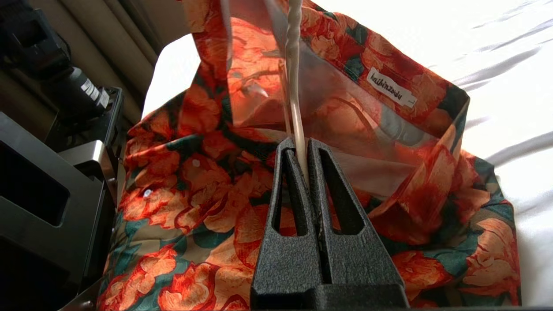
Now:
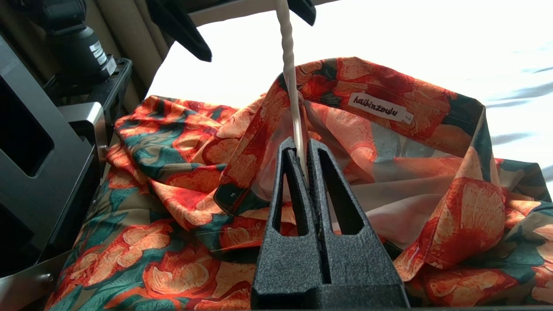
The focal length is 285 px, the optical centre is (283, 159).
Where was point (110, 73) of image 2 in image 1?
[105, 106]
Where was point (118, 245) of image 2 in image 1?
[138, 273]
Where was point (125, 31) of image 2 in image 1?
[112, 46]
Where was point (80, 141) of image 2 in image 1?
[91, 181]
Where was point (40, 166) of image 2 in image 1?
[62, 215]
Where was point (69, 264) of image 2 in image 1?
[102, 292]
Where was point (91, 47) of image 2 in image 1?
[83, 87]
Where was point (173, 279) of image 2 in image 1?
[183, 299]
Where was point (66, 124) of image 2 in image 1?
[73, 169]
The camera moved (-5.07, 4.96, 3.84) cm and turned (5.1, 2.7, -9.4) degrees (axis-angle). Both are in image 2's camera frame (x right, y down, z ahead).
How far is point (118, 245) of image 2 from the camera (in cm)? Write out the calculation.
In image 1: (138, 273)
Lens distortion: small
With the camera's turn undone = (138, 273) rotated by (-5.1, -2.7, 9.4) degrees = (95, 279)
Shift in y = 279 - 245 = 34 px
Pixels from centre = 279 - 159 = 120 px
Depth = (focal length * move down - pixels from centre * move ahead) / shift = (285 * 4.96 - 120 * 3.84) / 34 = (1413.6 - 460.8) / 34 = 952.8 / 34 = 28.0 cm
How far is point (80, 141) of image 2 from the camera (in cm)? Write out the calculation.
In image 1: (91, 181)
Lens distortion: small
With the camera's turn undone = (91, 181) rotated by (-5.1, -2.7, 9.4) degrees = (66, 174)
Shift in y = 174 - 141 = 33 px
Pixels from centre = 174 - 159 = 15 px
Depth = (focal length * move down - pixels from centre * move ahead) / shift = (285 * 4.96 - 15 * 3.84) / 33 = (1413.6 - 57.6) / 33 = 1356 / 33 = 41.1 cm
